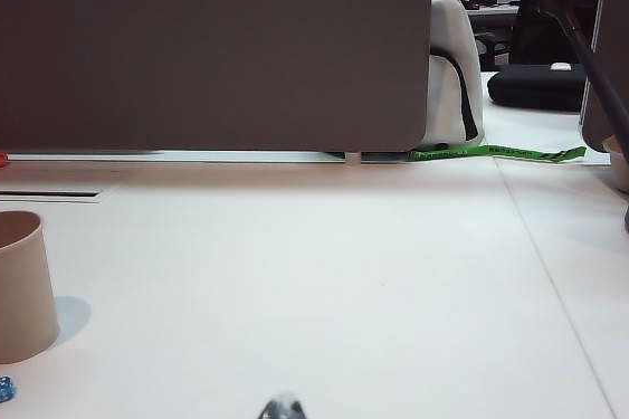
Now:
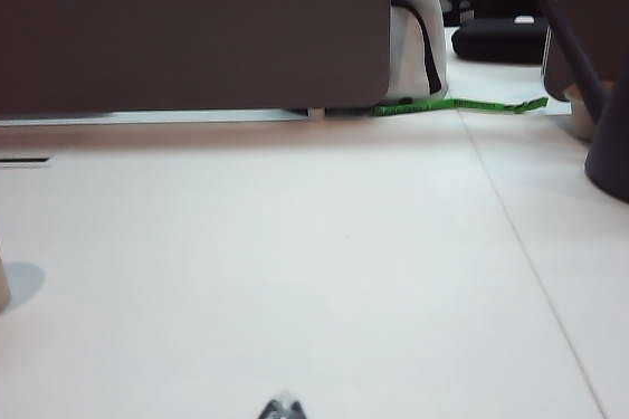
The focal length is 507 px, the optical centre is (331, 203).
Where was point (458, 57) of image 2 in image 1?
[494, 102]
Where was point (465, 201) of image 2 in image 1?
[501, 251]
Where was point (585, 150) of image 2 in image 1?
[625, 203]
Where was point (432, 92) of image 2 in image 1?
[469, 138]
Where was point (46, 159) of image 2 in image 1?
[95, 194]
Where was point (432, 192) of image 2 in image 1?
[468, 241]
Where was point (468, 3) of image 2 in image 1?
[503, 46]
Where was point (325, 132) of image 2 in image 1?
[361, 175]
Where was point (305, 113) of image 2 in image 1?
[342, 156]
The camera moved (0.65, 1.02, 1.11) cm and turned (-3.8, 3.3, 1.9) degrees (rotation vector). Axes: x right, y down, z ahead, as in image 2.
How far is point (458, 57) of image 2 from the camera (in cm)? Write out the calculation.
In image 1: (494, 102)
Lens distortion: small
With the camera's turn undone = (494, 102) rotated by (3.8, -3.3, -1.9) degrees = (461, 64)
Shift in y = 64 - 57 = 7 px, too small to triangulate
Depth: about 100.6 cm
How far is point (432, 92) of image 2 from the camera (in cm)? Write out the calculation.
In image 1: (469, 138)
Lens distortion: small
With the camera's turn undone = (469, 138) rotated by (3.8, -3.3, -1.9) degrees = (437, 101)
Shift in y = 101 - 92 = 9 px, too small to triangulate
Depth: about 73.7 cm
